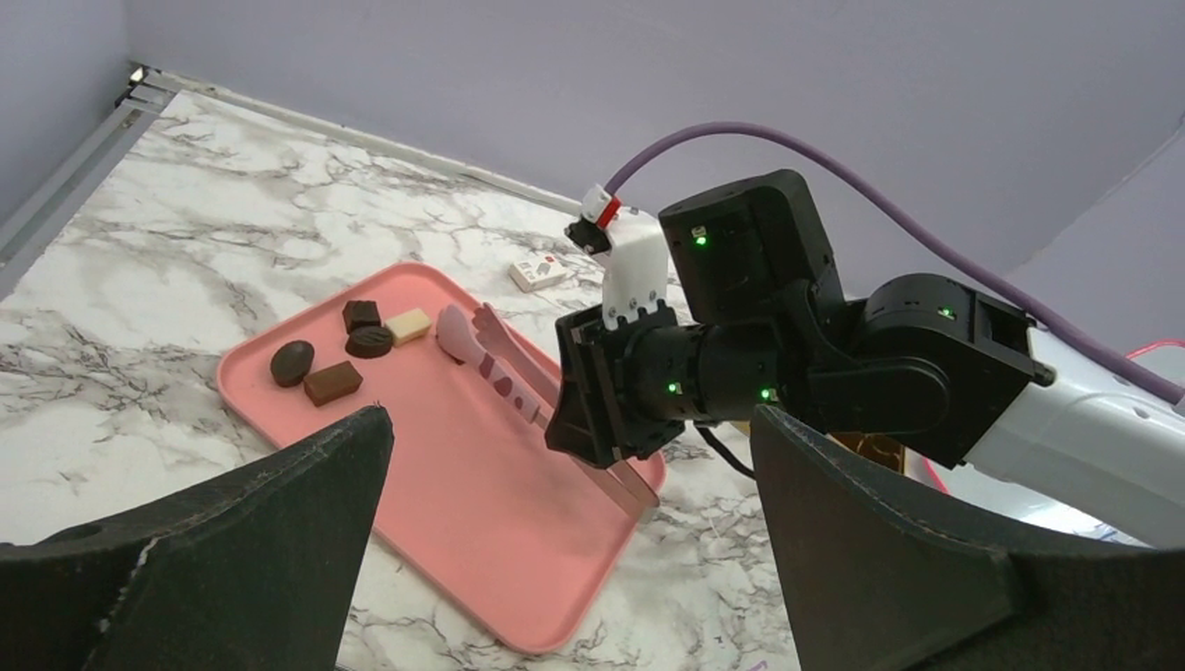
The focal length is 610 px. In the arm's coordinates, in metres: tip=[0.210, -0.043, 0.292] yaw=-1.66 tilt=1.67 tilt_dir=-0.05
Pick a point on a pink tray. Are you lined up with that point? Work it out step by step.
Pink tray: at (495, 517)
Where the gripper would land, going straight down: below the image
Gap right in the image ~ 0.054 m
Gap up in the image ~ 0.135 m
Image right, in the arm's axes = (cos(yaw), sin(yaw)) = (cos(-1.66), sin(-1.66)) = (-0.089, -0.996)
Image up, in the arm's axes = (-sin(yaw), cos(yaw)) = (0.996, -0.089)
Move = gap right * image right + gap up * image up = 0.054 * (-0.089, -0.996) + 0.135 * (0.996, -0.089) = (0.130, -0.066) m
Goal = tip + move = (0.210, -0.043) + (0.130, -0.066) = (0.340, -0.109) m
Length of the move = sqrt(0.130**2 + (-0.066)**2) = 0.146 m
Lined up (within 0.02 m)? 0.146 >= 0.02, so no
